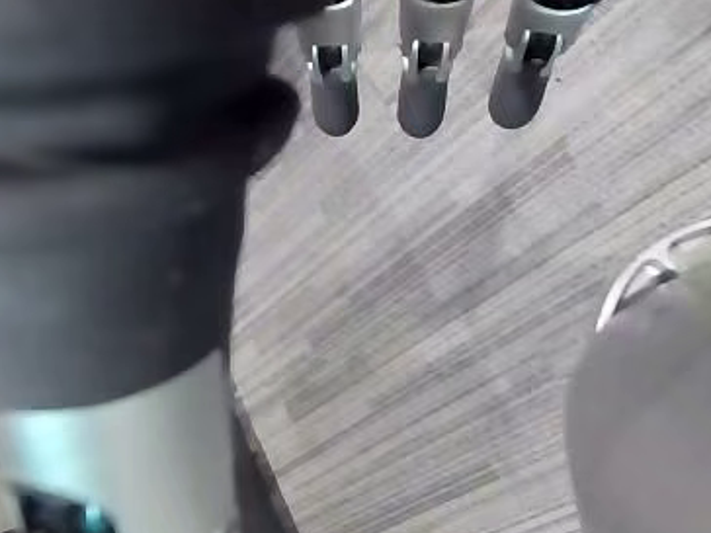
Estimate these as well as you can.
Give the depth of pixel x=448, y=196 relative to the camera.
1: 66.8 cm
2: 35.8 cm
3: 232.9 cm
4: 124.8 cm
Answer: 1
Pixel x=454, y=225: more than 120 cm from the lens or not?
1: Yes
2: No
Answer: 2
How far is pixel x=405, y=330 from me, looking through this camera?
1: 157.2 cm
2: 71.8 cm
Answer: 2
How far is it from pixel x=454, y=225 over to pixel x=448, y=196?
1: 3.4 cm
2: 1.6 cm
Answer: 1
At what distance from the camera does pixel x=467, y=463 appear?
1: 68.8 cm
2: 130.9 cm
Answer: 1
